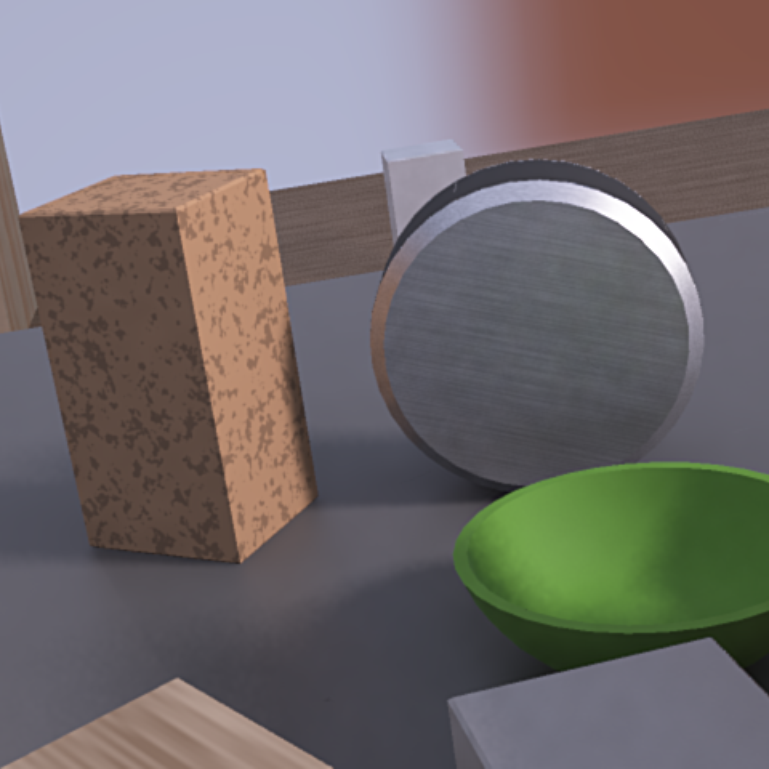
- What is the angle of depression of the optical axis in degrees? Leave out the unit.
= 19
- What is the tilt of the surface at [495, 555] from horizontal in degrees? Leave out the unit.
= 62
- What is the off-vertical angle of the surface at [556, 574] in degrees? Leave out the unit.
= 44
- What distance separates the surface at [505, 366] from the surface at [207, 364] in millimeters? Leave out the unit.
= 77
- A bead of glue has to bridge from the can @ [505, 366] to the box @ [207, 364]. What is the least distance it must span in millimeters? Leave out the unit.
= 22
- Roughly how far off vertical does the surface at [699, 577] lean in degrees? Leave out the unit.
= 63
